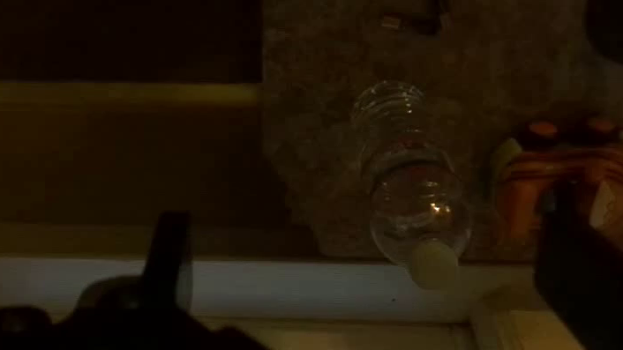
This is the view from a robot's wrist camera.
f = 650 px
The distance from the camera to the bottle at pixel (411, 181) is 0.414 meters.
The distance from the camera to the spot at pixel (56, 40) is 1.057 meters.
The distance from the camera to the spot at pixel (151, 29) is 1.053 meters.
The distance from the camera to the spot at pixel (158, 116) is 1.034 meters.
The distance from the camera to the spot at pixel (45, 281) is 0.695 meters.
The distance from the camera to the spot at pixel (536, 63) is 0.518 meters.
